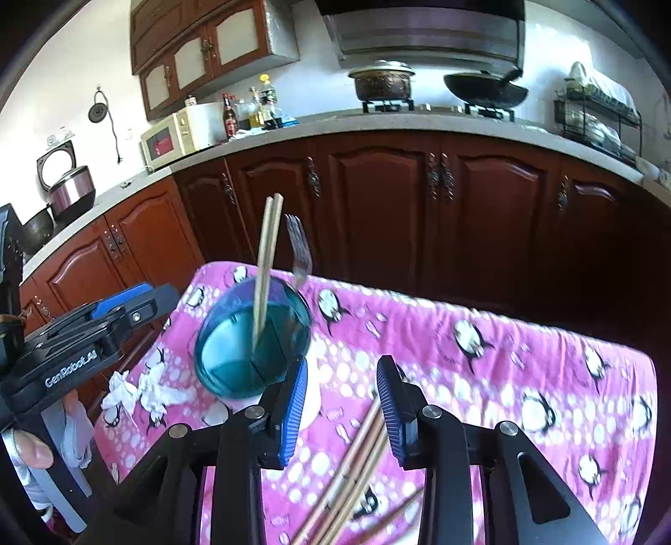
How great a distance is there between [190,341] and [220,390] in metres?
0.239

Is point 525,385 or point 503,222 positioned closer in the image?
point 525,385

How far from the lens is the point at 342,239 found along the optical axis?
951mm

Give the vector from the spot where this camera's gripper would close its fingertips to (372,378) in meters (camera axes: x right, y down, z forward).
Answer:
(0.041, 0.062, 0.178)

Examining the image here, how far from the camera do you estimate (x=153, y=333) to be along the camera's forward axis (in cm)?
105.1

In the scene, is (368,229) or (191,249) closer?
(368,229)

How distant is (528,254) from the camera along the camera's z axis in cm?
70.5

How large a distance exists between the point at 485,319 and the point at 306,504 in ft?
0.951

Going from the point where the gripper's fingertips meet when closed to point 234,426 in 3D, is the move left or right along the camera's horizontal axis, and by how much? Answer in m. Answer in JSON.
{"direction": "left", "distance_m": 0.034}

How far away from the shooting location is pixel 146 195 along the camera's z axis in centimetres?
88.0

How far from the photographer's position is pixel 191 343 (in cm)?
38.2

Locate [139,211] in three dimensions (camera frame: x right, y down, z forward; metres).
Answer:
(-0.897, -0.392, 0.868)

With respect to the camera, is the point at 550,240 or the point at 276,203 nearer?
the point at 276,203

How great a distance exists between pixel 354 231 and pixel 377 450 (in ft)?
2.583

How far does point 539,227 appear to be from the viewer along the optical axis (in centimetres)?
63.1

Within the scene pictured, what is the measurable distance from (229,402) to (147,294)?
0.372 ft

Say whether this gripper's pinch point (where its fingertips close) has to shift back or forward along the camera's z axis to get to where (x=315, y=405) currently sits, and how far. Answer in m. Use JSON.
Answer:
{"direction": "forward", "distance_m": 0.141}

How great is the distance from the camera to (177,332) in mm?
400

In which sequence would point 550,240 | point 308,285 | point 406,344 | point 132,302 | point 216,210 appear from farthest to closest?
point 216,210 → point 550,240 → point 308,285 → point 406,344 → point 132,302

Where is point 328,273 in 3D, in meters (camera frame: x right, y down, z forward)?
(-0.042, -0.102, 1.089)

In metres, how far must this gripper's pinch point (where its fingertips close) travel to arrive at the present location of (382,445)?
0.166

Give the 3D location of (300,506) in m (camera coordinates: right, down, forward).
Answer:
(-0.037, 0.208, 0.195)

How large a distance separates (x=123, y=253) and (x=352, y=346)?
1105 mm

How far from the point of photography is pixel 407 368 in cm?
30.3

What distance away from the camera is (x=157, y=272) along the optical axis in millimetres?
1028

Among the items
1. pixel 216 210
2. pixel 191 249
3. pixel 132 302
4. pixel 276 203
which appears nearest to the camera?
pixel 132 302

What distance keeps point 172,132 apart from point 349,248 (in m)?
1.205
